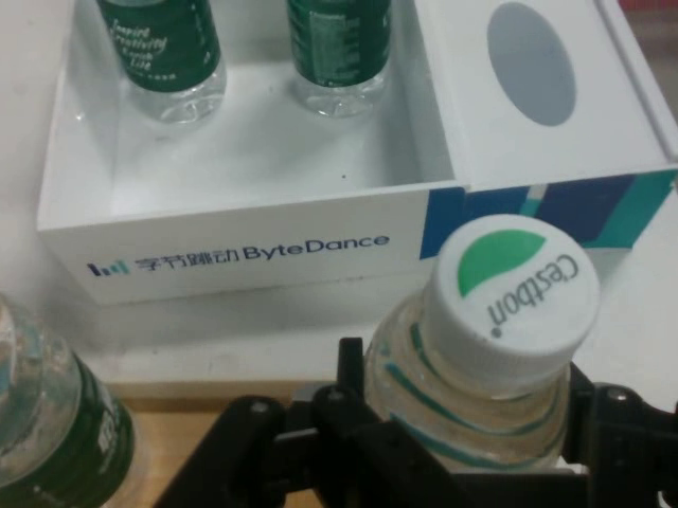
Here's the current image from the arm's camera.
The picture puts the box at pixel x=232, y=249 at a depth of 313 mm.
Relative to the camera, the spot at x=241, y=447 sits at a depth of 112 mm.
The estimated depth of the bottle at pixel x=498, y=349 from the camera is 121 mm.
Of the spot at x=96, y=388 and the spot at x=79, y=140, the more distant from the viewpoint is the spot at x=79, y=140.
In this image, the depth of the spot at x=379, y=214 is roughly 300 mm.
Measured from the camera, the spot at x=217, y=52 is 385 mm away.
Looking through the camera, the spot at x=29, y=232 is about 375 mm away.
